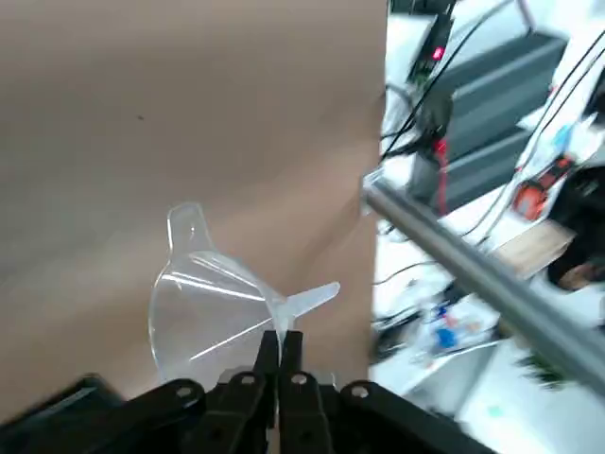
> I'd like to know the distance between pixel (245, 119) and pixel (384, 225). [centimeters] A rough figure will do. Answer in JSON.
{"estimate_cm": 35}
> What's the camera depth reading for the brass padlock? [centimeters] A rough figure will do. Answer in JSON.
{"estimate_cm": null}
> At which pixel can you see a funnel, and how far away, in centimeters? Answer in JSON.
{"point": [214, 306], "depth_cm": 22}
